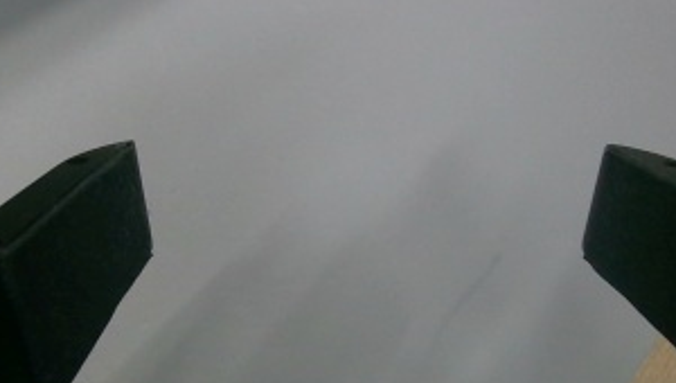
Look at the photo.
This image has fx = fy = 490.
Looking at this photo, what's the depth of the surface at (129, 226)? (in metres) 0.088 m
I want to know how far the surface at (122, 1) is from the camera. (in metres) 0.171 m
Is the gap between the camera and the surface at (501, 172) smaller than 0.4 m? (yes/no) yes
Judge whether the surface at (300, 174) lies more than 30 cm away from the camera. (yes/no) no
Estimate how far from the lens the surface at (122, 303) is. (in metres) 0.127 m
